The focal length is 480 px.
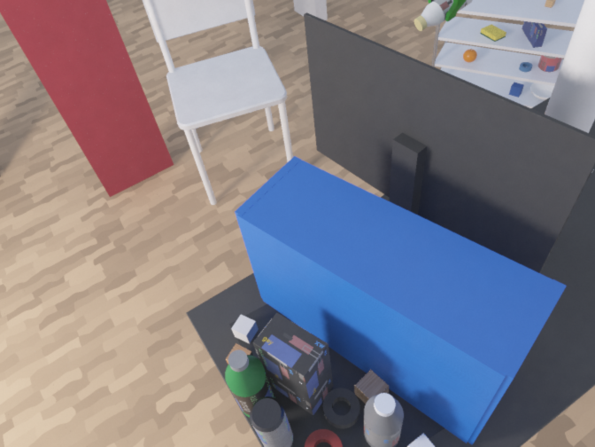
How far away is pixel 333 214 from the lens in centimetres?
77.4

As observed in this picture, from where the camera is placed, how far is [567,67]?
2.486ft

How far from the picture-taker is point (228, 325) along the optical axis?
98.1 cm

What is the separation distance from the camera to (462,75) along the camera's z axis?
8.311ft

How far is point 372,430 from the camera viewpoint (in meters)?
0.742

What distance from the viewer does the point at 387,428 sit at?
28.51 inches

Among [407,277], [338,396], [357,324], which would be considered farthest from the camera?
[338,396]

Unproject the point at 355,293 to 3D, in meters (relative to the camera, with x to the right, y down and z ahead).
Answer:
(0.083, 0.100, 0.699)

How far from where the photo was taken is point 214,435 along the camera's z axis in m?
1.523

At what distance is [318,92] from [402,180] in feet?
0.859

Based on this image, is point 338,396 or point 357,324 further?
point 338,396

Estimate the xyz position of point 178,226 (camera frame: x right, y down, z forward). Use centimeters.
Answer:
(-52.6, 1.4, 209.8)

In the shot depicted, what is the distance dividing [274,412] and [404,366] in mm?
214

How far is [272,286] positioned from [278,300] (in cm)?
4.2

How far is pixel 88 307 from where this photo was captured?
187.7 centimetres

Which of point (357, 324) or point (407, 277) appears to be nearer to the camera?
point (407, 277)

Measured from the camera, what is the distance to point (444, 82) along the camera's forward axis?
0.739m

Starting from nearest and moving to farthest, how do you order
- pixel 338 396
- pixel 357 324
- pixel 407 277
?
pixel 407 277
pixel 357 324
pixel 338 396

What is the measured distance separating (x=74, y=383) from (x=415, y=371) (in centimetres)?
139.3

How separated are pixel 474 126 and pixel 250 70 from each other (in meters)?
1.411

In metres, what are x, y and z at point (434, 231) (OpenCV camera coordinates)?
(0.204, 0.011, 0.733)

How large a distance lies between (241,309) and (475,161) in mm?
535
